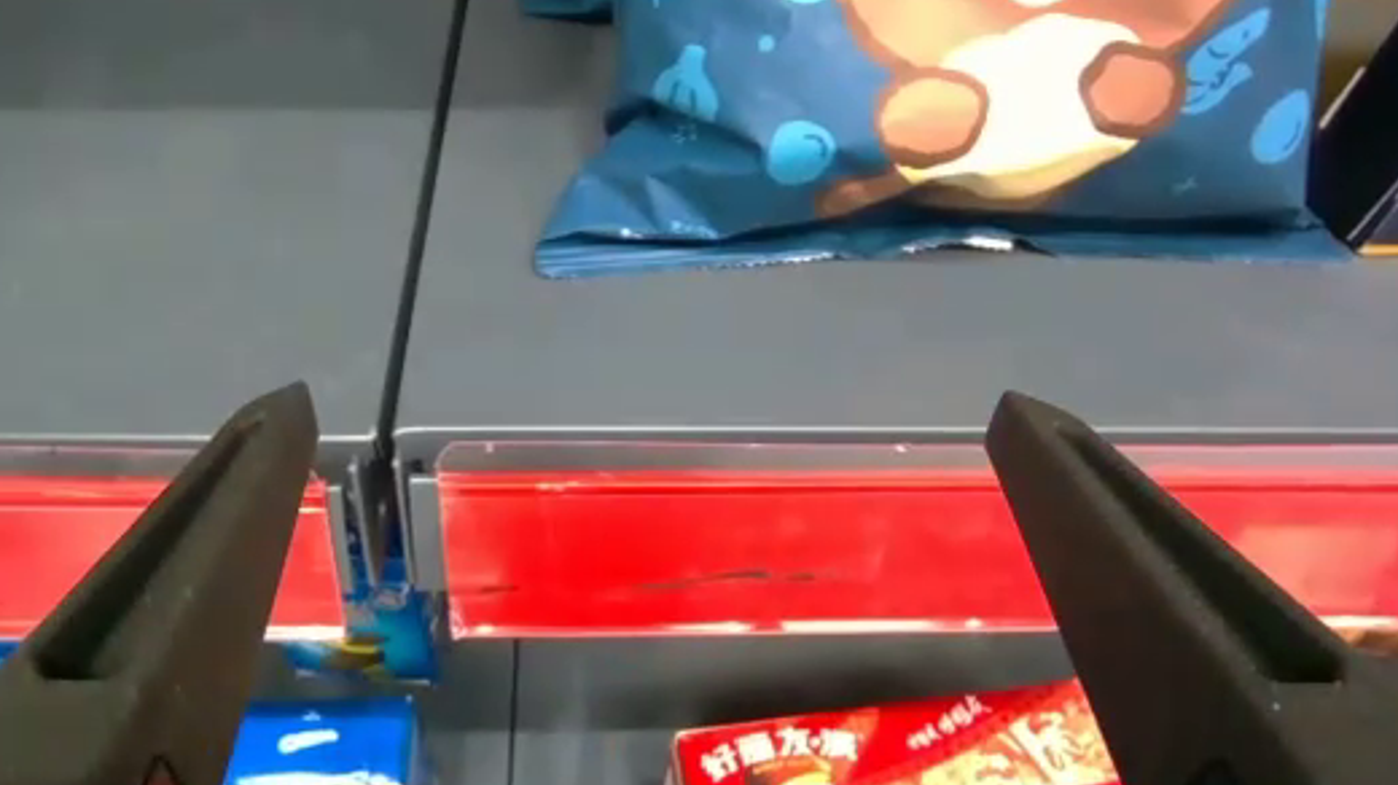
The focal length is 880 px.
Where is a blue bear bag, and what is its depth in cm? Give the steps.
Location: (877, 108)
Edge pixels: (608, 117), (1312, 101)
Size in the image = sqrt((1312 - 608)**2 + (117 - 101)**2) = 704 px
True size ~ 16.5 cm
Depth = focal length * true size / size in the image = 880 * 16.5 / 704 = 20.6 cm
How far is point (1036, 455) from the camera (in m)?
0.112
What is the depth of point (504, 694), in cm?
60.1
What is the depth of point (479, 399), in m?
0.196
